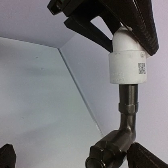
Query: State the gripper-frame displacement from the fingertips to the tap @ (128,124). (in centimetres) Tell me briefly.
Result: Looks like 4.6cm to the right, 0.9cm up and 2.0cm forward.
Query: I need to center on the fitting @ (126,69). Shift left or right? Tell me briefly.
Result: My answer: right.
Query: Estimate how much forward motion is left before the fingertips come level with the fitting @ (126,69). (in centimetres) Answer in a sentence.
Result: I'd say 4.0cm.
